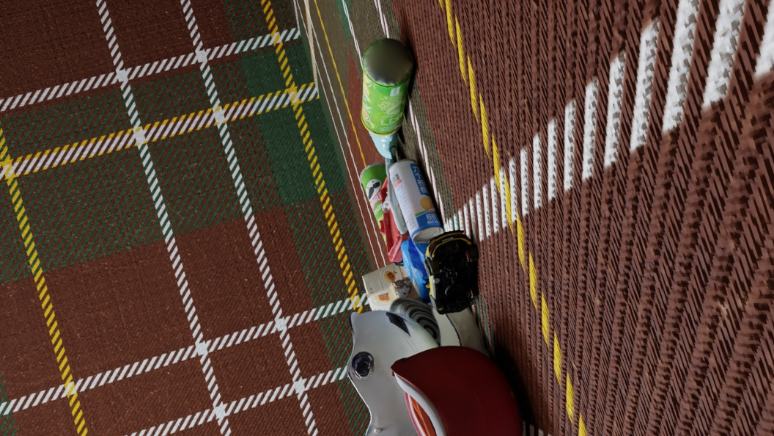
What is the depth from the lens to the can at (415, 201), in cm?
110.8
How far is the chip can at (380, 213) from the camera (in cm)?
142.5
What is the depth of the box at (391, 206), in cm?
128.2
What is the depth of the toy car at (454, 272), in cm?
93.7
